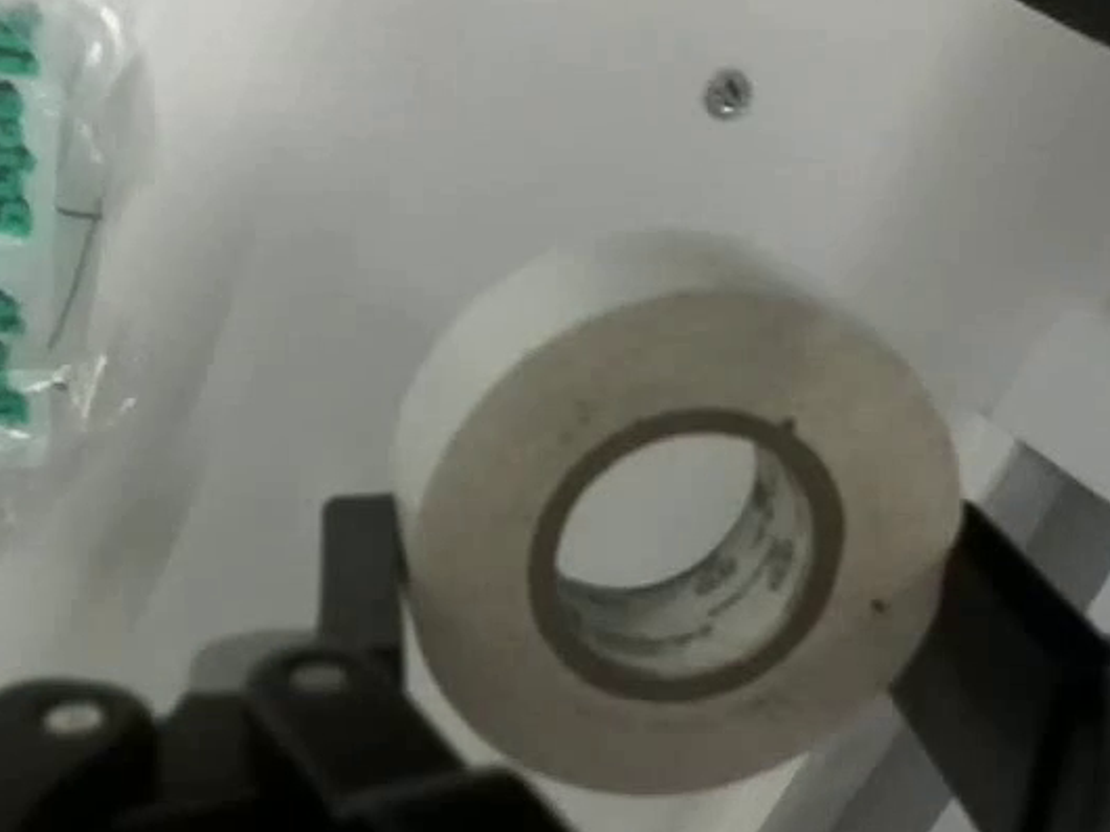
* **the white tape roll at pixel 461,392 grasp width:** 5.7 cm.
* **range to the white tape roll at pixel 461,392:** 15.5 cm.
